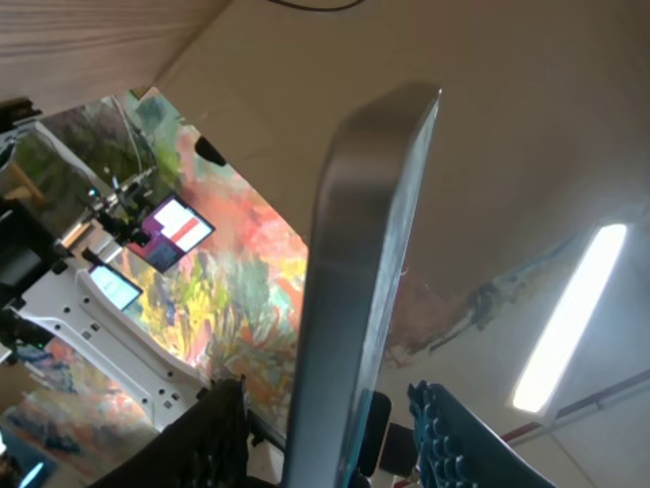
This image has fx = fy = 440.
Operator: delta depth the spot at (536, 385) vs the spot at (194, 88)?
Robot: about 4.3 feet
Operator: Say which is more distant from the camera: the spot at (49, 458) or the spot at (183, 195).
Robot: the spot at (49, 458)
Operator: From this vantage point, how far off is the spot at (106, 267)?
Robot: about 8.1 feet
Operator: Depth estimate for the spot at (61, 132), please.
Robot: about 7.4 feet
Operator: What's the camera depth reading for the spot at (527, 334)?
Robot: about 8.9 feet
